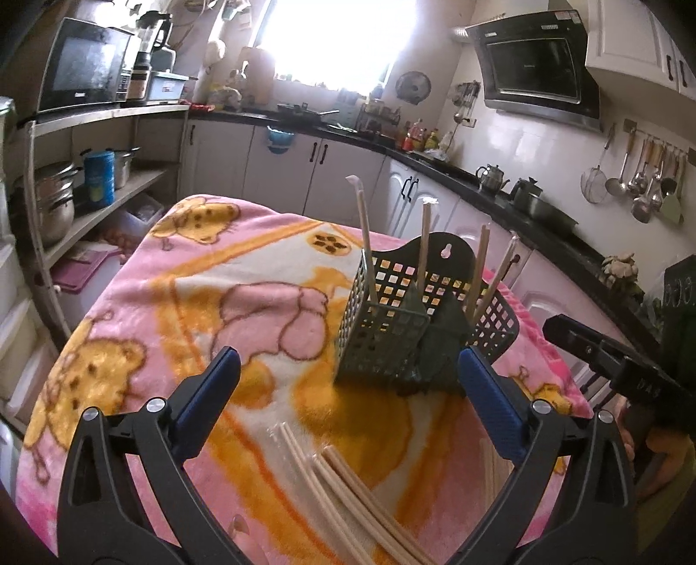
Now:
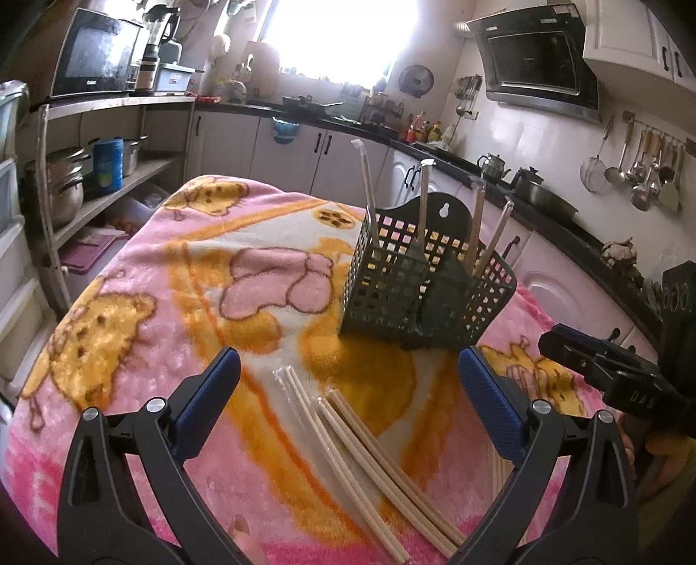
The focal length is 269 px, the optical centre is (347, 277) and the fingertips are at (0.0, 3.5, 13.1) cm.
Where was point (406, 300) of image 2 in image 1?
[403, 350]
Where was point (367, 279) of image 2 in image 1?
[363, 333]
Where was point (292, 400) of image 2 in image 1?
[287, 458]
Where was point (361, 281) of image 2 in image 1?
[357, 334]
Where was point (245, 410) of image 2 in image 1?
[242, 468]
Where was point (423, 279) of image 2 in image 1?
[422, 332]
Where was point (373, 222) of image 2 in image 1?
[370, 267]
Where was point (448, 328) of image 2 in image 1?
[447, 373]
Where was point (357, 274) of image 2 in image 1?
[353, 326]
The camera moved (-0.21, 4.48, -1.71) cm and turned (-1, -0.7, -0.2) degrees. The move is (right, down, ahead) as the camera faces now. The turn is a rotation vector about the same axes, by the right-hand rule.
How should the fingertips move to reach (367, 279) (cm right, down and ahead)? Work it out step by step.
In image 1: (363, 333)
Lens distortion: small
Without the rotation = (363, 333) rotated by (1, 0.7, 0.2) degrees = (366, 328)
Disparity in y = 328 − 279 = 49 px
Pixels from centre = 328 − 277 = 51 px
Depth = (focal length × move down − pixels from centre × move ahead) ÷ disparity = (269 × 4.48 − 51 × (-1.71)) ÷ 49 = (1205.12 − (-87.21)) ÷ 49 = 1292.33 ÷ 49 = 26.4 cm
Right of the camera = (x − centre x) × depth ÷ focal length = (367 − 347) × 26.4 ÷ 269 = 2.0 cm
Down from the camera = (y − centre y) × depth ÷ focal length = (279 − 277) × 26.4 ÷ 269 = 0.2 cm
From the fingertips = (right, down, depth) − fingertips = (2.0, 0.2, 26.4) − (0.0, 3.5, 13.1) = (2.0, -3.3, 13.3) cm
Between the fingers? no
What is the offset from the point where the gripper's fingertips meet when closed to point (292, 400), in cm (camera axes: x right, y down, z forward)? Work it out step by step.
In image 1: (287, 458)
Lens distortion: too large to triangulate
Depth by eye ≈ 20.4 cm
Right of the camera ≈ -4.6 cm
Down from the camera ≈ 10.3 cm
From the fingertips = (right, down, depth) − fingertips = (-4.6, 10.3, 20.4) − (0.0, 3.5, 13.1) = (-4.6, 6.8, 7.3) cm
Between the fingers? no
